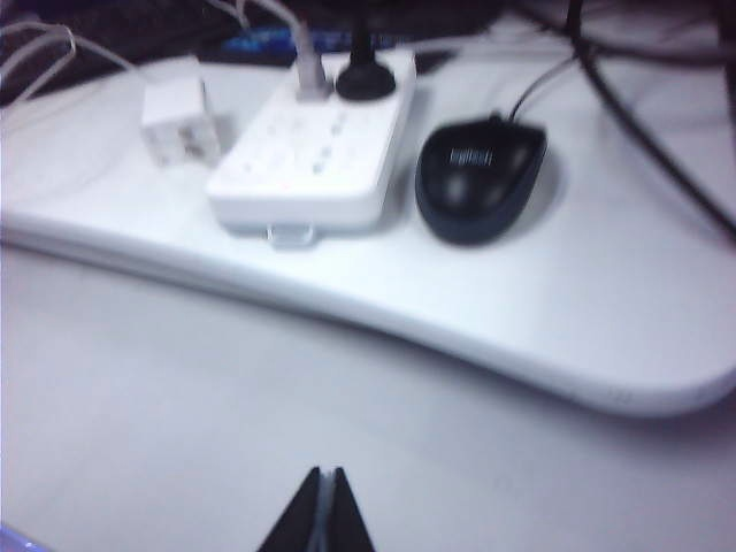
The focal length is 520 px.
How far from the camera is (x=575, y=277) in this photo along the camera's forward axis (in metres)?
0.232

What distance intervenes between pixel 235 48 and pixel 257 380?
1.079ft

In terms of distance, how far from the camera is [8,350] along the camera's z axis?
312 mm

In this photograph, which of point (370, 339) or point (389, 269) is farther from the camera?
point (370, 339)

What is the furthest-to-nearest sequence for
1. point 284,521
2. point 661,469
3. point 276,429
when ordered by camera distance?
1. point 276,429
2. point 661,469
3. point 284,521

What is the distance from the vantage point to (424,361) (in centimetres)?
27.4

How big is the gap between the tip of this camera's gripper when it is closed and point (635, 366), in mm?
145

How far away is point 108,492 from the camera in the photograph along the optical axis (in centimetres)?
23.9

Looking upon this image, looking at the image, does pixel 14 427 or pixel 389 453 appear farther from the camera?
pixel 14 427

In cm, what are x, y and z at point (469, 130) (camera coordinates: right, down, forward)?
(4.9, -7.4, 27.1)

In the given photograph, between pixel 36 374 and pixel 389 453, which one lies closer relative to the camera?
pixel 389 453

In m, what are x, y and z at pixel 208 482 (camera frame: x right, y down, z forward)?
(-0.075, 0.094, 0.238)

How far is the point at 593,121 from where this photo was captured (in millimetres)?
329

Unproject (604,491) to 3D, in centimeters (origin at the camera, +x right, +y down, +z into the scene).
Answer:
(9.5, 9.0, 21.8)

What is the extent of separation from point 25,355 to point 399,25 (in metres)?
0.385

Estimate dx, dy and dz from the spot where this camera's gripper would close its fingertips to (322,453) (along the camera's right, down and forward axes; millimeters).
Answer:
(-15, 46, 146)

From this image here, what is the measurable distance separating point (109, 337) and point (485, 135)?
24.3cm

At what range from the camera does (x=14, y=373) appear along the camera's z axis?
0.297 m

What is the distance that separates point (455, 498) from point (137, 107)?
387 mm

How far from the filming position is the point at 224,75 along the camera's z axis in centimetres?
45.8

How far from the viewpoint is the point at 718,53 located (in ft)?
1.255

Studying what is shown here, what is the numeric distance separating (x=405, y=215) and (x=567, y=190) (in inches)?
3.42

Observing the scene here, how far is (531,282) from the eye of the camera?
233 mm

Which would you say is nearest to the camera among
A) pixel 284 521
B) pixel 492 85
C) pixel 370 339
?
pixel 284 521

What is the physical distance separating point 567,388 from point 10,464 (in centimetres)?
26.2

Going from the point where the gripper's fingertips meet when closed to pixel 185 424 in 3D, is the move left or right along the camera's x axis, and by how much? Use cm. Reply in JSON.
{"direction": "left", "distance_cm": 8.5}

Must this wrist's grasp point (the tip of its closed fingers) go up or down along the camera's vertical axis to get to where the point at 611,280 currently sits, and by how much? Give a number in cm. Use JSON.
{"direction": "up", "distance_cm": 3.5}
